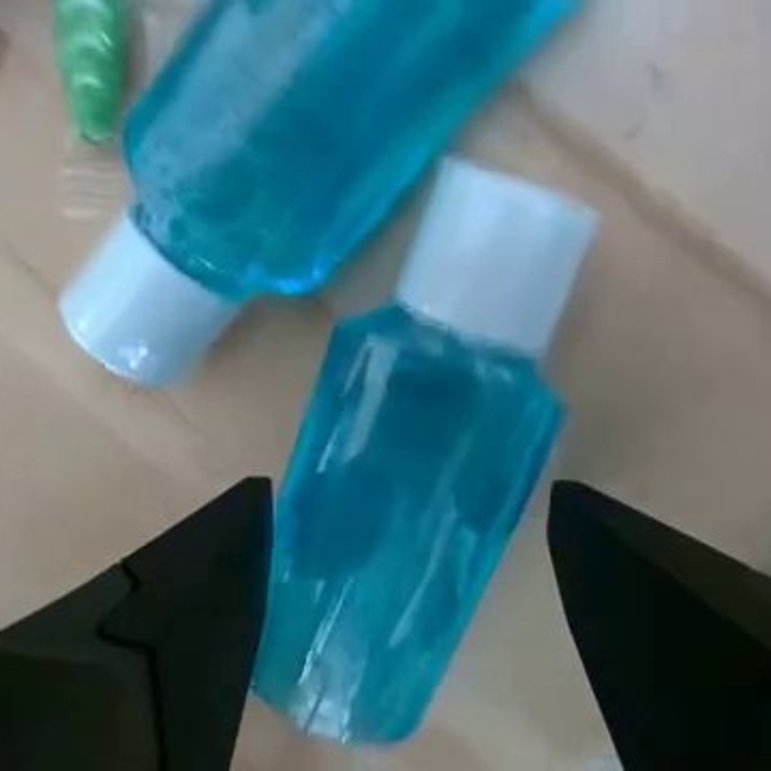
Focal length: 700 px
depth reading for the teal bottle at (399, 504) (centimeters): 10
